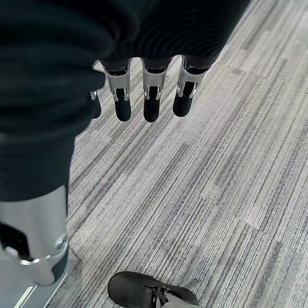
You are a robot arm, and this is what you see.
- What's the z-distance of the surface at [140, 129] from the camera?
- 25in
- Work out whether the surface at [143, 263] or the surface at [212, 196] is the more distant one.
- the surface at [212, 196]
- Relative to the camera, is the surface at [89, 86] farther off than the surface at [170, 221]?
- no
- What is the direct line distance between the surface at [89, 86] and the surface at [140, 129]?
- 23in
